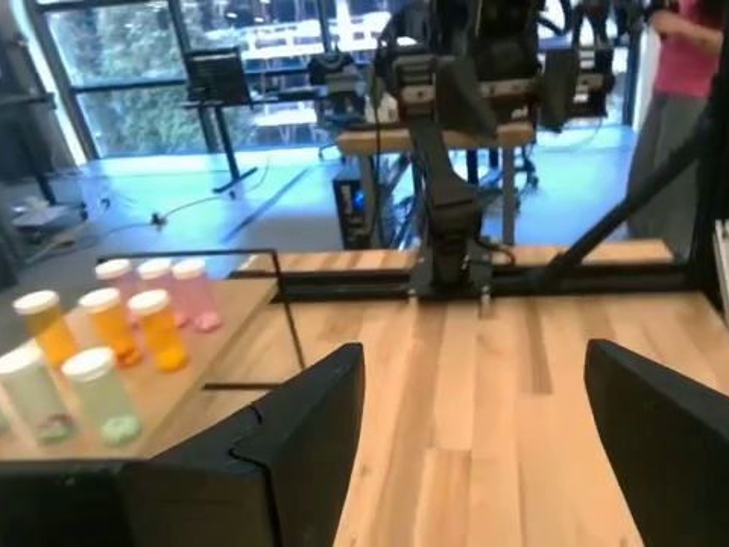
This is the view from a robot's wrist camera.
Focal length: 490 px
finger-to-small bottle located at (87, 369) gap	281 millimeters
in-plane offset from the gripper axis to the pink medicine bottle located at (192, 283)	left by 215 millimeters, then down by 92 millimeters
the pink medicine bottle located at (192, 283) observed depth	421 millimeters
